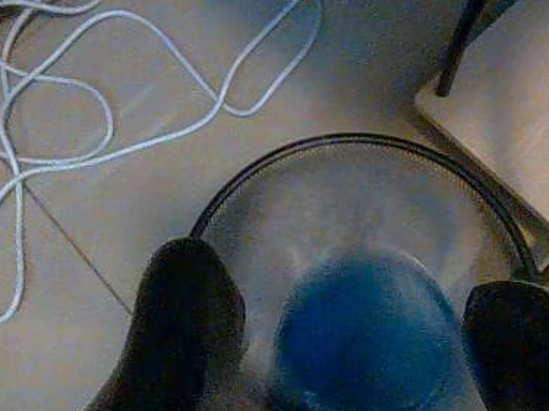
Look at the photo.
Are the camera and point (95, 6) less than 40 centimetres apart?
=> no
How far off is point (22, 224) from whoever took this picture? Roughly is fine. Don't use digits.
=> seventy-one centimetres
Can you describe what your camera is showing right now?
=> I'm looking down at a pale, tiled-looking surface with a loose white cord looping across the upper left. A round blue shape sits between my two dark fingertips, with a thin dark curved band arching above it. At the upper right is the corner of a pale, flat object with a dark bar near it.
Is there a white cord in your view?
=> Yes, a white cord is lying in loose loops.
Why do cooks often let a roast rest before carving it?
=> Resting helps the meat hold on to its juices, so less runs out when it is sliced.
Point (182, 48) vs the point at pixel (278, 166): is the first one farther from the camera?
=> yes
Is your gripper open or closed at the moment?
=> It looks open.
